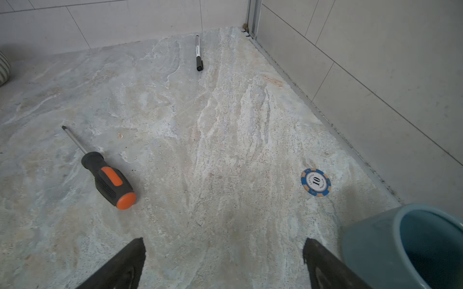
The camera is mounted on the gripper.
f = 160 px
Starting at the screwdriver seen at (x=111, y=183) in the picture, which horizontal direction leads away from the marker pen seen at (x=198, y=49), right or left?
(A) left
(B) right
-> (A)
Swiping the marker pen seen at (x=198, y=49) toward the gripper: right or left, from the camera's view?
(A) right
(B) left
-> (A)
If they were matching objects, which would take up fewer pixels in this wrist-camera shot, the screwdriver seen at (x=111, y=183) or the marker pen seen at (x=198, y=49)?
(A) the marker pen
(B) the screwdriver
-> (A)
